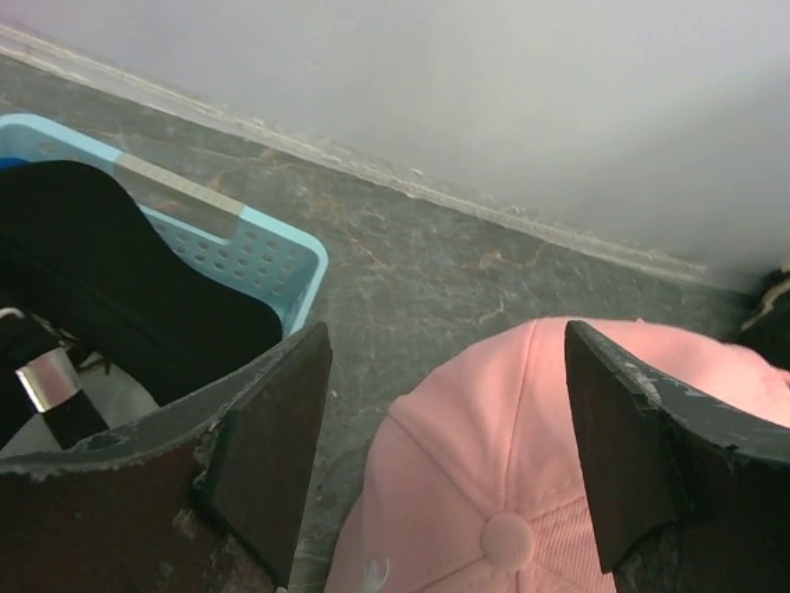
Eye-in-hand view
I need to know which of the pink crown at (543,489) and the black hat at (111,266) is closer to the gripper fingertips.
Go with the pink crown.
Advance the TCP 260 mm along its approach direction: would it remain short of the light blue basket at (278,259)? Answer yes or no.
no
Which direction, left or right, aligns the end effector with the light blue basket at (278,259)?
I'd say left.
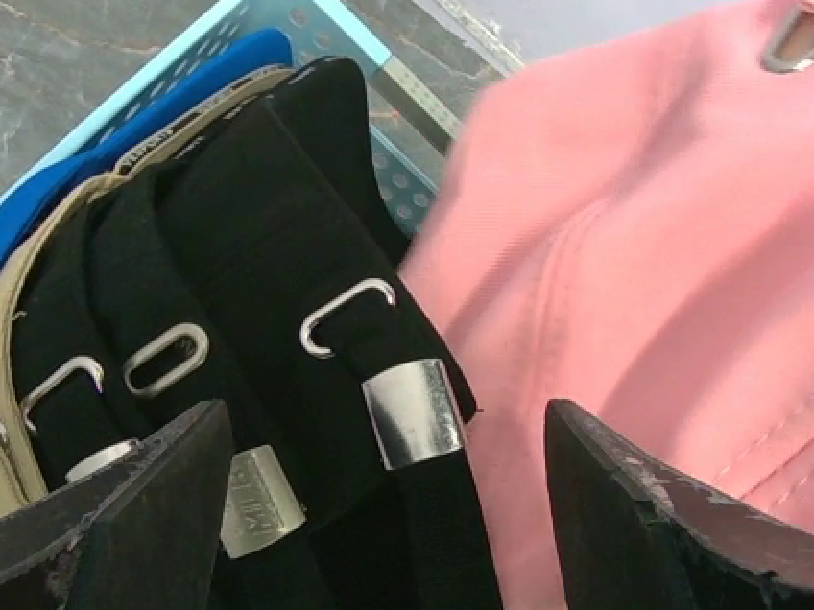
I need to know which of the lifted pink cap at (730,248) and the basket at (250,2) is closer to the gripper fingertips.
Go with the lifted pink cap.
